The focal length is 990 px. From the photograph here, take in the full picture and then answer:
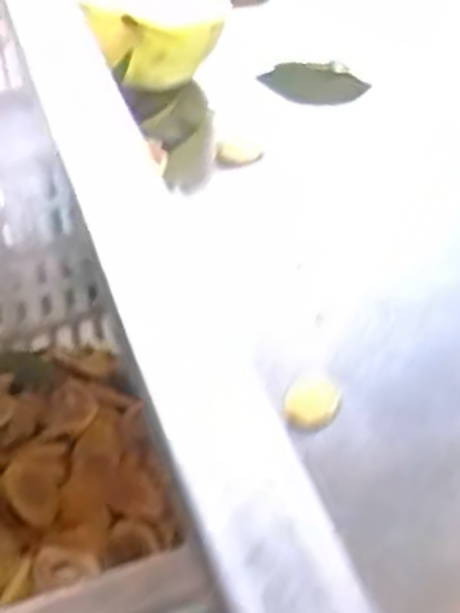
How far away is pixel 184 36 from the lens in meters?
0.329

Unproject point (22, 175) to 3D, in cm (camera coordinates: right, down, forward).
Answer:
(-13.2, -8.3, 61.6)

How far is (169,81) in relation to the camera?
0.344 metres

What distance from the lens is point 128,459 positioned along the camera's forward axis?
1.932 ft

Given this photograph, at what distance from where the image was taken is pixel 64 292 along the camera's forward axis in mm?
696

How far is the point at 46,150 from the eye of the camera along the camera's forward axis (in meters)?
0.608

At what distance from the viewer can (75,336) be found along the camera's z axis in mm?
723

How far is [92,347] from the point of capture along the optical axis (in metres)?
0.730

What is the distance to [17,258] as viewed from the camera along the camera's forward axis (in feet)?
2.150

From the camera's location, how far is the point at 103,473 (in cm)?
58.5
